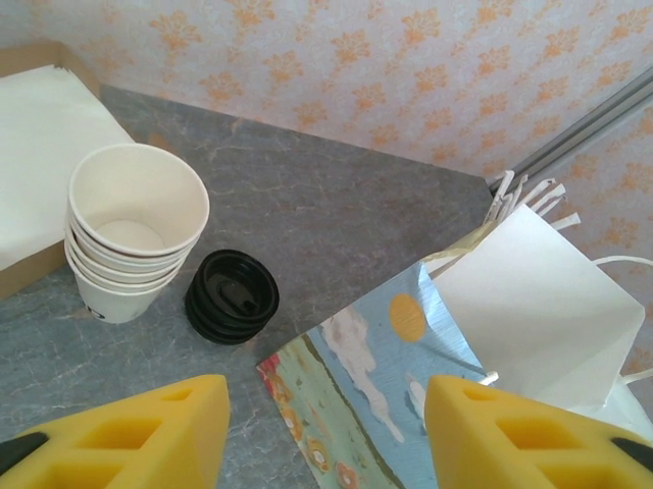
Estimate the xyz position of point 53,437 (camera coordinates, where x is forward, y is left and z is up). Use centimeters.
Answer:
(6.3, 4.3, -3.1)

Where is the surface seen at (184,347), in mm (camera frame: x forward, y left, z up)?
(410, 141, -105)

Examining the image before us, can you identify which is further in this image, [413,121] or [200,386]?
[413,121]

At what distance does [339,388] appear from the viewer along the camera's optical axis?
1.064ft

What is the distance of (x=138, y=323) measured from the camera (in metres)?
0.400

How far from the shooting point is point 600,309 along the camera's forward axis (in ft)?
0.910

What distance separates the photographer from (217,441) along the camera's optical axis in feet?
0.284

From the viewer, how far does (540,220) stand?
0.281 metres

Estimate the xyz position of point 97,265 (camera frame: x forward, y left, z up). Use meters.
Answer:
(0.266, 0.150, -0.013)

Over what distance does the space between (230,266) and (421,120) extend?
439 millimetres

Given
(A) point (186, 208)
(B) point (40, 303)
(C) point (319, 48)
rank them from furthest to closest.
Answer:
(C) point (319, 48), (B) point (40, 303), (A) point (186, 208)

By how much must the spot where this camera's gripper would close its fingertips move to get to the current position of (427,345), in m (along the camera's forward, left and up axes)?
(0.143, -0.061, -0.025)

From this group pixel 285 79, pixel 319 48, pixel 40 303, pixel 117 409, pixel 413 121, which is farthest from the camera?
pixel 413 121

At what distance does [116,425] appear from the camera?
7.1 cm

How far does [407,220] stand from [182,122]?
38.0 cm

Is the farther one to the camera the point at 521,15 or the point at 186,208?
the point at 521,15

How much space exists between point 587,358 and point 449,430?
270 millimetres

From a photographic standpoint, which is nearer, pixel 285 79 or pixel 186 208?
pixel 186 208

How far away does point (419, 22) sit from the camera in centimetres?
52.2

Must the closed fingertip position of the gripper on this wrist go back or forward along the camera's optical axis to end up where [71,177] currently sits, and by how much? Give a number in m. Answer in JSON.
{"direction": "forward", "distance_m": 0.153}

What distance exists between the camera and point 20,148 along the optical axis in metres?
0.397

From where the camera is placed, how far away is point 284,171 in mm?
593

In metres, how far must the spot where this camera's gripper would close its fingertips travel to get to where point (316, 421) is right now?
0.308

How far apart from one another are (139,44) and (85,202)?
0.316 metres

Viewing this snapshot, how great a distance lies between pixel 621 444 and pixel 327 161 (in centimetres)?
61.3

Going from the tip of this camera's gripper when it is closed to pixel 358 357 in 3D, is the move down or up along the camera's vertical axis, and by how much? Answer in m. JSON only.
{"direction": "down", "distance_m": 0.046}

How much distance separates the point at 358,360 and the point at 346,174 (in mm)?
416
